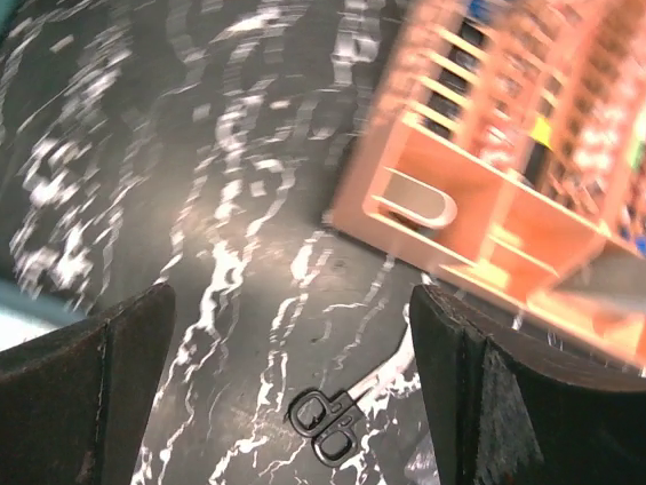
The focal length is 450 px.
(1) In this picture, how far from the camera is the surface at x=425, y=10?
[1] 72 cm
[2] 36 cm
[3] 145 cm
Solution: 2
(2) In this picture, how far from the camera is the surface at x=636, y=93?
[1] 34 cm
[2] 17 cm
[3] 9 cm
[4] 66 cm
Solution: 1
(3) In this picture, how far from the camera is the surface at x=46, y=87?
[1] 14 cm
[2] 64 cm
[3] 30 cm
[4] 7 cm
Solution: 3
